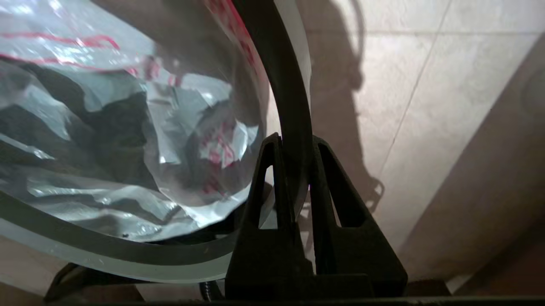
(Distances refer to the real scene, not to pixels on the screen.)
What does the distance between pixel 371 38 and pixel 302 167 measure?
391 mm

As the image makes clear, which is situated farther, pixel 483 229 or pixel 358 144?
pixel 483 229

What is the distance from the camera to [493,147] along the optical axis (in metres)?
0.609

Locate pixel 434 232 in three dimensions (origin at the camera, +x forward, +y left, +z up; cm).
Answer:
(82.6, -49.0, -23.6)

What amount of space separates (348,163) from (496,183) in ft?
1.361

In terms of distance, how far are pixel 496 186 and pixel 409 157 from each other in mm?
295

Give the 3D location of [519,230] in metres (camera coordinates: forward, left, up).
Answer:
(0.849, -0.773, -0.238)

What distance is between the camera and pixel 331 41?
0.425 metres

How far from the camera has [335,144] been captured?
575mm

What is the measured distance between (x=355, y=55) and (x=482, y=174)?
48.9cm

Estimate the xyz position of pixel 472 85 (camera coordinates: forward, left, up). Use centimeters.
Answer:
(49.7, -36.6, 12.7)

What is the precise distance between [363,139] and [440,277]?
0.836 meters

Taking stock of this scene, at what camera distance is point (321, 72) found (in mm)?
459

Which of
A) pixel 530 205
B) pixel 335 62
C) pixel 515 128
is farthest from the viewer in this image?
pixel 530 205

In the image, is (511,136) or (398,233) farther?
(398,233)

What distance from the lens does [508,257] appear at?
899mm

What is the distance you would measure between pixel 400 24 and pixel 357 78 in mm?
102

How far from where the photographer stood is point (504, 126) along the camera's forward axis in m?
0.570

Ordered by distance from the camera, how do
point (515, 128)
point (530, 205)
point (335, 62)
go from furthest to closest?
point (530, 205) > point (515, 128) > point (335, 62)

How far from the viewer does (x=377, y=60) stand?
45.3 cm

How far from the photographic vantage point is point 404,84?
0.487 meters

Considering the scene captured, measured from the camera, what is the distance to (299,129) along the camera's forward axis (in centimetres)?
10.9

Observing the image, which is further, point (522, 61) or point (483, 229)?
point (483, 229)
